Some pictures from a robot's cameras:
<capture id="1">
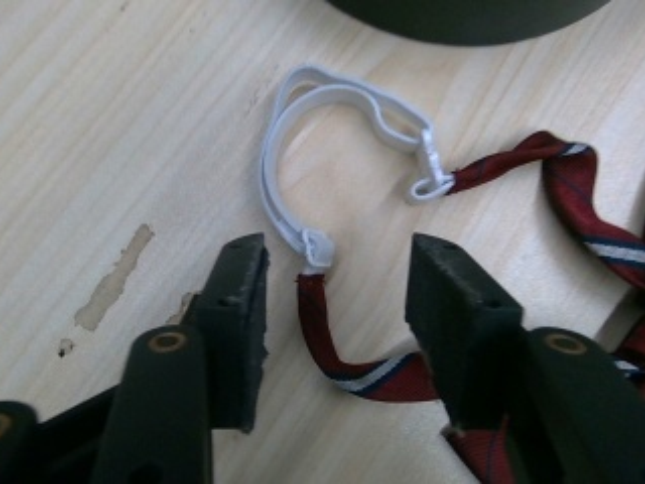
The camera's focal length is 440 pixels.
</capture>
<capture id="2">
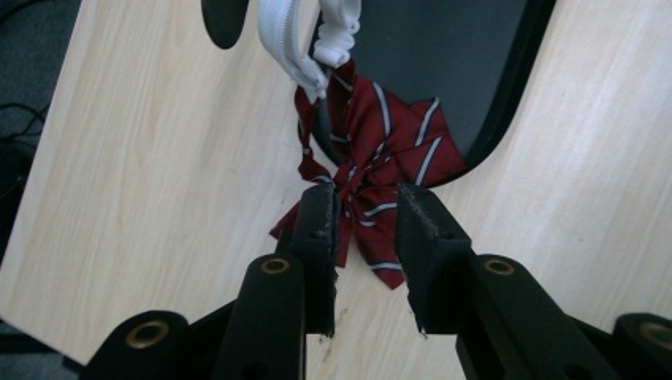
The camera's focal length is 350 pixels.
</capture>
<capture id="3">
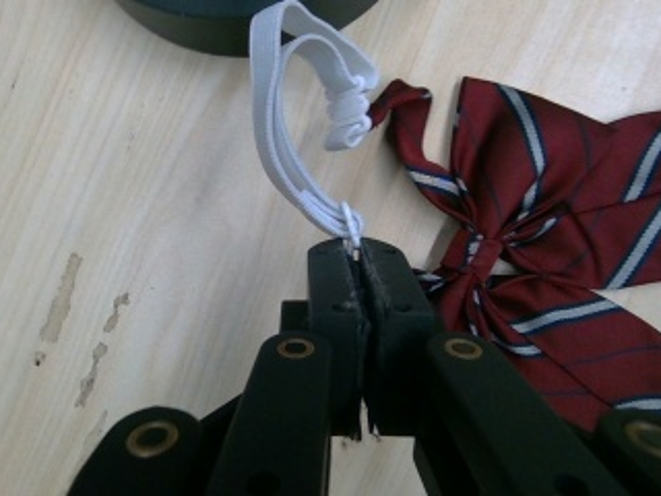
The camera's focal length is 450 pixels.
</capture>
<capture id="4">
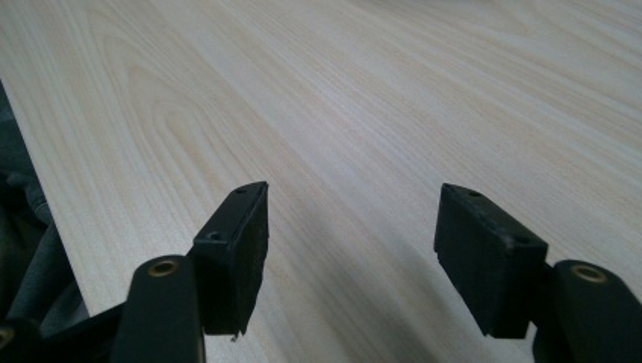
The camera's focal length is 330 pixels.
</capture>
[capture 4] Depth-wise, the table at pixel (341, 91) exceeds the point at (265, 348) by 5.3cm.
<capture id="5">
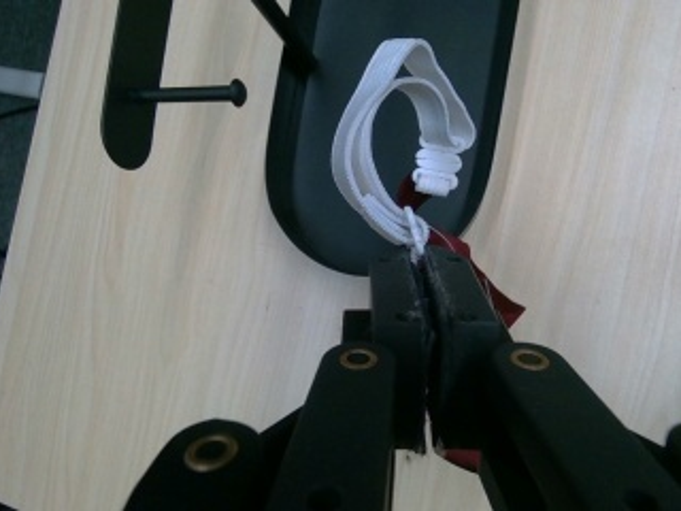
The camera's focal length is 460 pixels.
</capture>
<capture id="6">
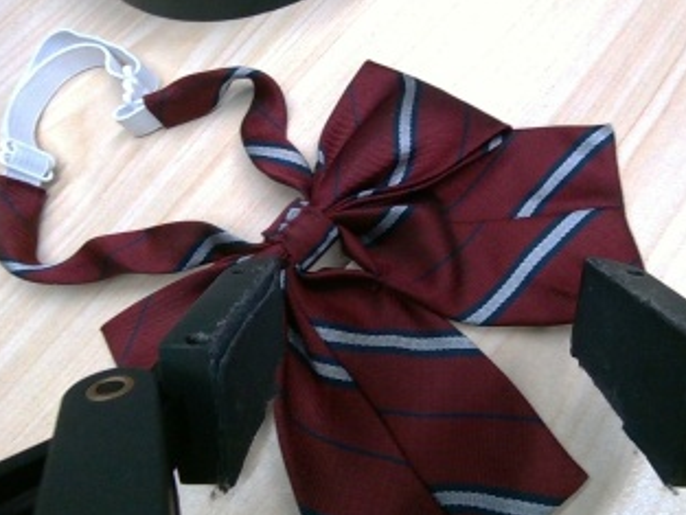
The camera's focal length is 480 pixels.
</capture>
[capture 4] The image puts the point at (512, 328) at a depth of 7.1cm.
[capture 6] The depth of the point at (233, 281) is 8.8cm.
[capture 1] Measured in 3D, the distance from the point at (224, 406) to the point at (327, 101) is 10.2cm.
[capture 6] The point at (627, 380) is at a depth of 7.8cm.
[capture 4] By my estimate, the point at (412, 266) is 12.2cm from the camera.
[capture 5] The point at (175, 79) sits 38.7cm from the camera.
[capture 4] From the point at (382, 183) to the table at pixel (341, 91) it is 5.7cm.
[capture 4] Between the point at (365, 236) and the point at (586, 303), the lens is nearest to the point at (586, 303).
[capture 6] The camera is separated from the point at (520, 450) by 11.1cm.
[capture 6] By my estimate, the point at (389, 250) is 13.3cm from the camera.
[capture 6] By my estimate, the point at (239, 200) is 15.9cm from the camera.
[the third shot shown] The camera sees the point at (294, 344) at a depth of 7.5cm.
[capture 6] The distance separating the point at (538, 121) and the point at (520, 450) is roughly 9.8cm.
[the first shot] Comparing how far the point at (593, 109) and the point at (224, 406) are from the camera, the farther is the point at (593, 109).
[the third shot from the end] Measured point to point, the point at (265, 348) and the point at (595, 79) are 18.6cm apart.
